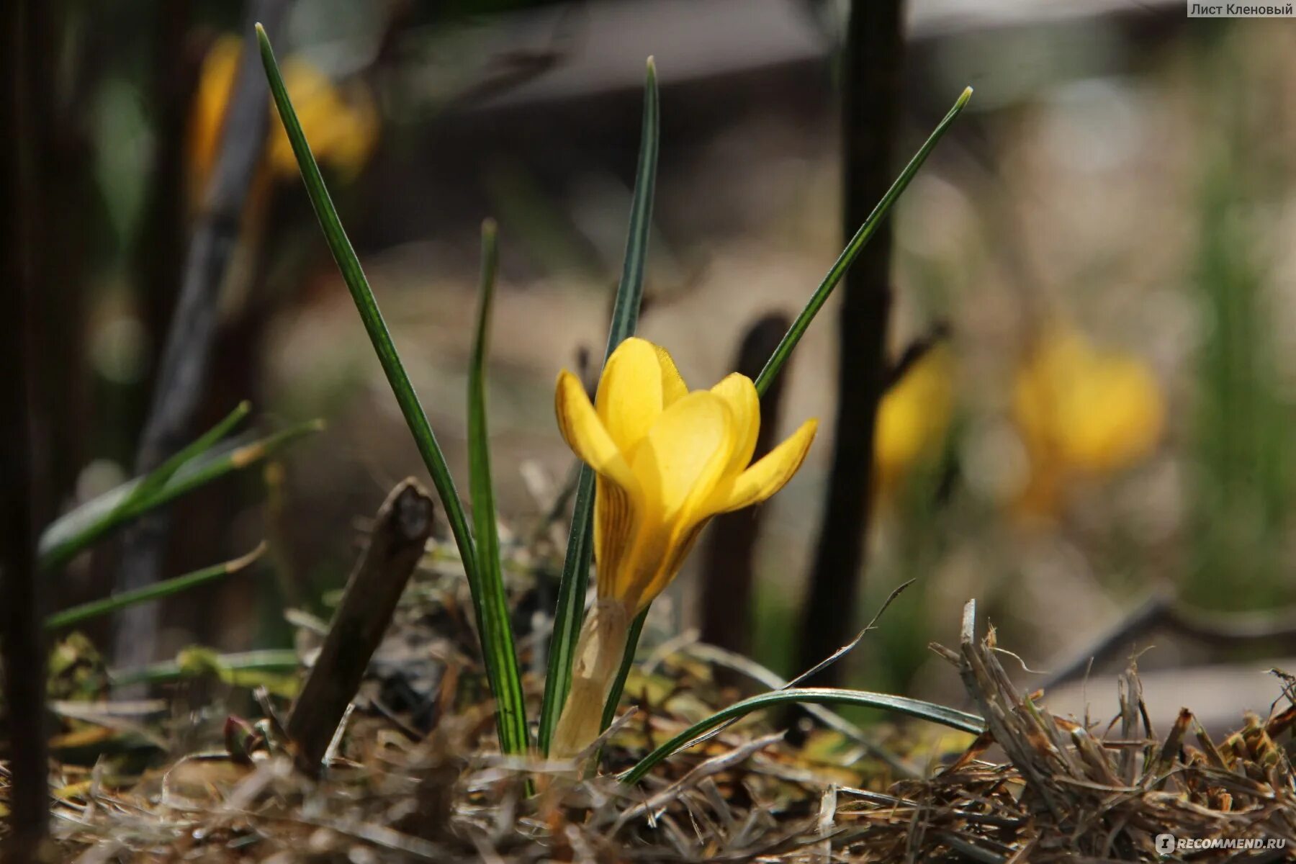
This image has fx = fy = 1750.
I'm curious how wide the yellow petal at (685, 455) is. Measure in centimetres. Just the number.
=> 1.3
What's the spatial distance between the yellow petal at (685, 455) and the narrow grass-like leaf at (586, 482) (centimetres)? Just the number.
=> 3.9
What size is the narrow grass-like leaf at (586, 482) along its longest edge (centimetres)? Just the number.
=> 11.7
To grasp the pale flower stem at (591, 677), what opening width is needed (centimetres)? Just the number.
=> 0.6
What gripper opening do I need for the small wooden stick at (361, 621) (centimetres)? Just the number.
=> 0.8
